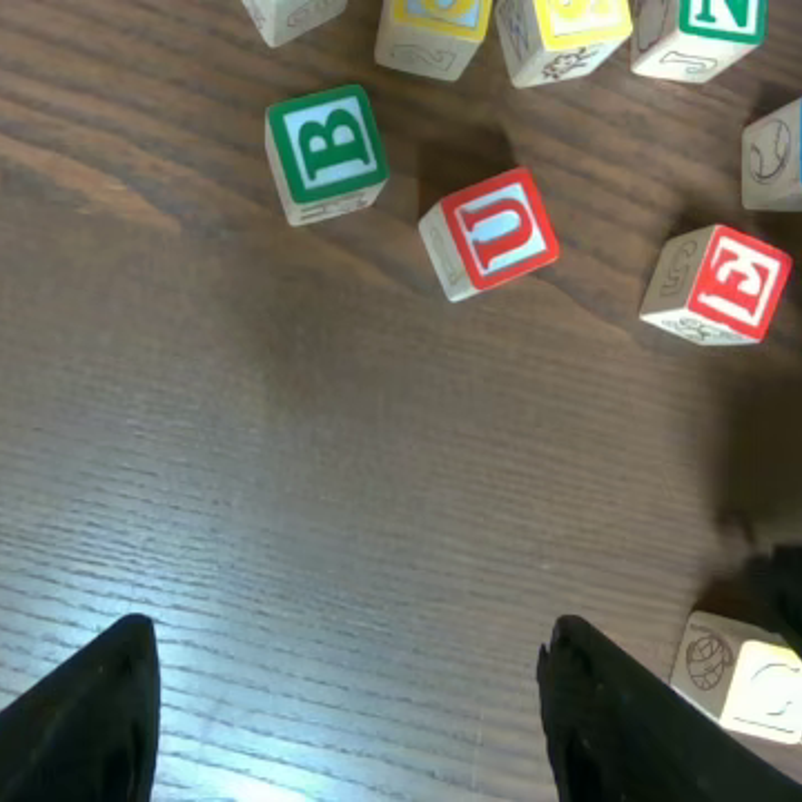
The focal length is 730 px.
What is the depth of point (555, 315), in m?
0.253
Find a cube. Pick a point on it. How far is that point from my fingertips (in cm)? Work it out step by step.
Where the fingertips would meet: pixel (338, 658), depth ≈ 9.5 cm
Cube: pixel (324, 137), depth ≈ 21.2 cm
Ahead = object depth - fingertip depth = 21.2 - 9.5 = 11.7 cm
Right of the fingertips ≈ -0.5 cm
Down from the fingertips ≈ -11.1 cm
Total distance = sqrt(ahead^2 + right^2 + down^2) = sqrt(11.7^2 + (-0.5)^2 + (-11.1)^2) = 16.1 cm
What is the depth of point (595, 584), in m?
0.258
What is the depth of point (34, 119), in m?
0.230
